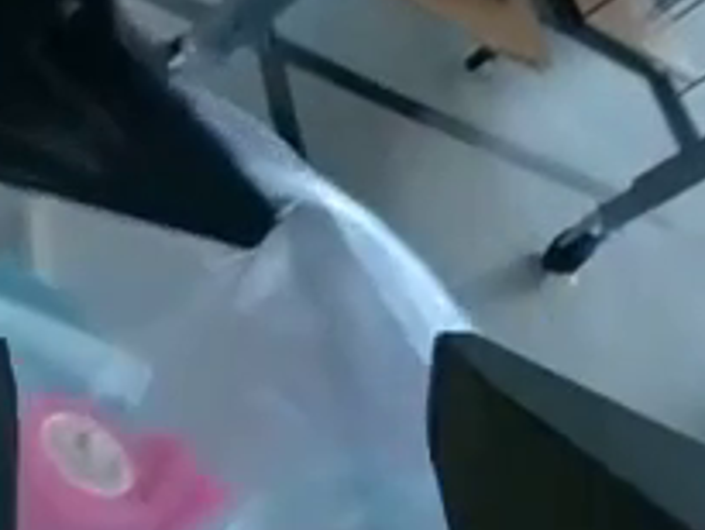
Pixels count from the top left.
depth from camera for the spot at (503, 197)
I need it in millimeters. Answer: 2633 mm
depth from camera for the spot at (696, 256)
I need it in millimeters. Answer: 3265 mm
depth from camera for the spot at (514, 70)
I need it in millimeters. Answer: 3008 mm
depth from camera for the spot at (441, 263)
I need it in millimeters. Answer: 2310 mm
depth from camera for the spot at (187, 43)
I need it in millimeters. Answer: 1812 mm
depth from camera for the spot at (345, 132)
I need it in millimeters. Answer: 2295 mm
